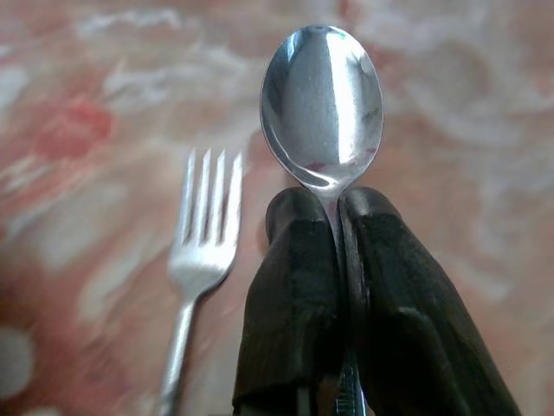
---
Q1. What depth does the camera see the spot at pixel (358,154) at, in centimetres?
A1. About 12.0 cm

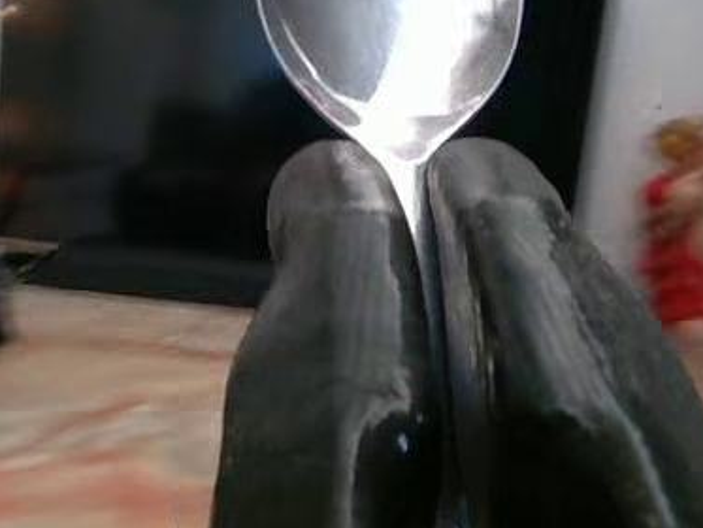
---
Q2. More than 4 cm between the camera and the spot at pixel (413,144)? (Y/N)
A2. Y

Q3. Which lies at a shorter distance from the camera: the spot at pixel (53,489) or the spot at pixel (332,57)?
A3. The spot at pixel (332,57)

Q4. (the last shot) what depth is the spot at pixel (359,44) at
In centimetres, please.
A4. About 10.6 cm

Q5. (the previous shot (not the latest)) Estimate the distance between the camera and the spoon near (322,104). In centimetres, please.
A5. About 11.6 cm

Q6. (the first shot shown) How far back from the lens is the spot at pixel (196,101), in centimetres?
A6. About 17.0 cm

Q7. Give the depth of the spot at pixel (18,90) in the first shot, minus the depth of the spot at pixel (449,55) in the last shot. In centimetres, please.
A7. 6.2 cm

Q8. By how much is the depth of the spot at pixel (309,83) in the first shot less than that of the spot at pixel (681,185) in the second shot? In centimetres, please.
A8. 97.4 cm

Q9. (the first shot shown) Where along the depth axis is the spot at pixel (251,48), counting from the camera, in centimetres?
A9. About 20.3 cm

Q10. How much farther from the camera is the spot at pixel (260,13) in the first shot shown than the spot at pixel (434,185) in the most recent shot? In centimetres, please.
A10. 14.0 cm

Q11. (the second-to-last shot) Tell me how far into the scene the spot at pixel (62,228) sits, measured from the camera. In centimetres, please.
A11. About 13.1 cm

